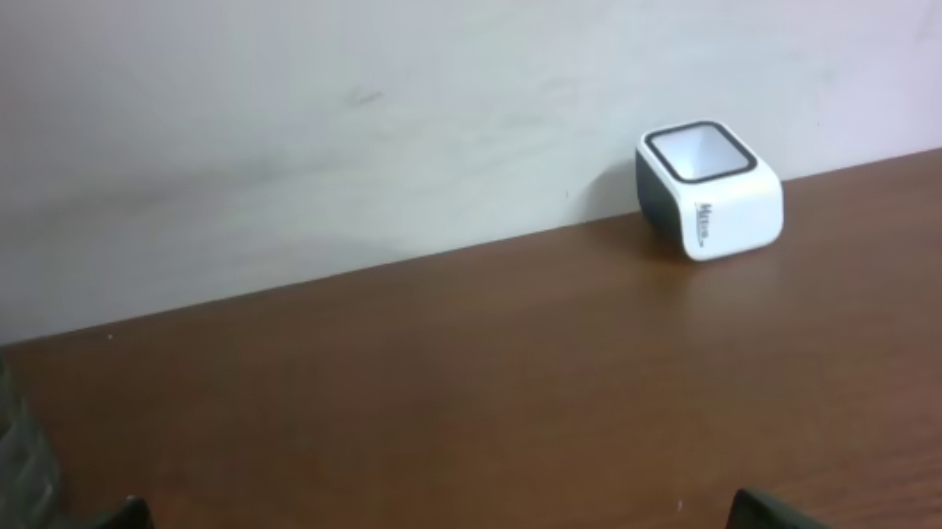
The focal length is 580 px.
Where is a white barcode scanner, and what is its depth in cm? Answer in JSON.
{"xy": [707, 187], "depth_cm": 48.3}
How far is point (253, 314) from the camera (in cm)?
59.4
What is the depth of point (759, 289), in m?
0.45
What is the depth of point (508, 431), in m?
0.37
